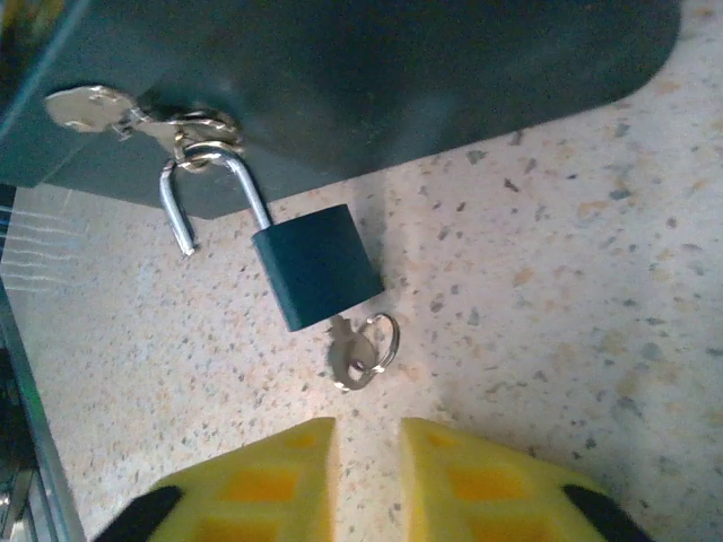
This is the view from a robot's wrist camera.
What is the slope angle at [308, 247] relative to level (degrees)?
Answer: 58°
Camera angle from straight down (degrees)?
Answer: 44°
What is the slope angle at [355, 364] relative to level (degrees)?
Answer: 11°
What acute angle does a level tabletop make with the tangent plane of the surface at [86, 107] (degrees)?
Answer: 87°
